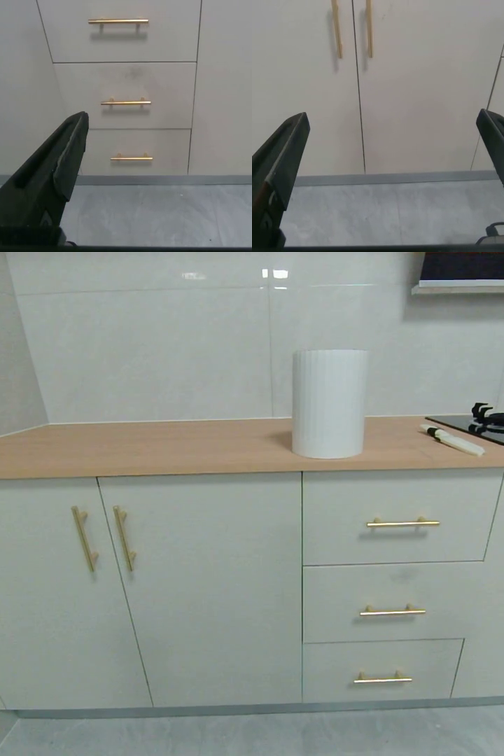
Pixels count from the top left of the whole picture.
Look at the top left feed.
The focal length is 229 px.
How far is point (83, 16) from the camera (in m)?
0.56
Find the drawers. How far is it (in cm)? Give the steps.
Pixel: (125, 83)
Endpoints: (62, 96), (192, 96)
Span in pixels = 192 - 62 = 130 px
True span ≈ 39.6 cm
Depth = focal length * true span / span in pixels = 229 * 39.6 / 130 = 69.8 cm
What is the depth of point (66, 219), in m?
0.86
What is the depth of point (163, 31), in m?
0.58
